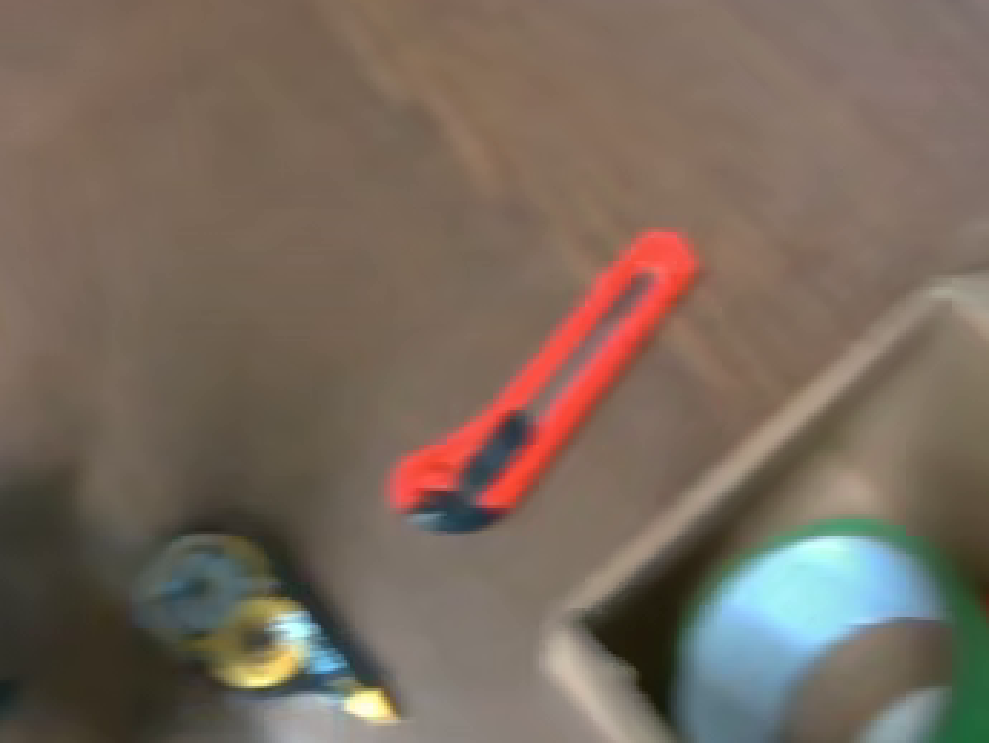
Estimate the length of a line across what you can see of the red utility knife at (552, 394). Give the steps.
True span ≈ 14.6 cm
Edge pixels: (416, 522), (694, 261)
Span in the image = √((694 − 416)² + (522 − 261)²) = 381 px
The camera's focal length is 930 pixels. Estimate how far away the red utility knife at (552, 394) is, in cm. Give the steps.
Distance = focal length × true span ÷ span in the image = 930 × 14.6 ÷ 381 = 35.6 cm
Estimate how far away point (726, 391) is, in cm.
34.4
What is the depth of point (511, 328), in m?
0.350
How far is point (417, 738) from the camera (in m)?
0.302
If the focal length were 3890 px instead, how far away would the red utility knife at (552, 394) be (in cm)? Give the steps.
Distance = focal length × true span ÷ span in the image = 3890 × 14.6 ÷ 381 = 149.1 cm
